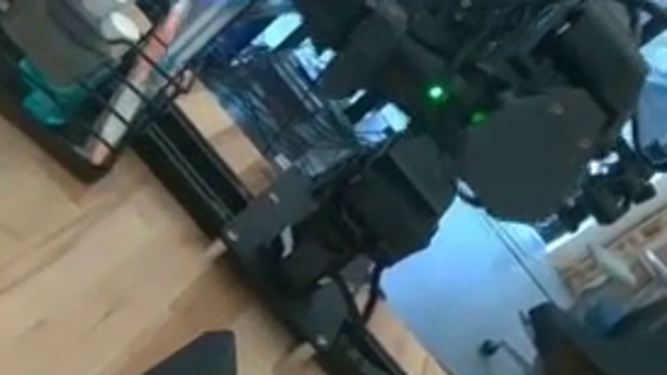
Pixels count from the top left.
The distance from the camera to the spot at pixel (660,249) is 454.2 cm.
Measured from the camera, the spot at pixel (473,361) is 323.5 cm away.
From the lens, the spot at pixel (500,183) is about 41.2 cm away.
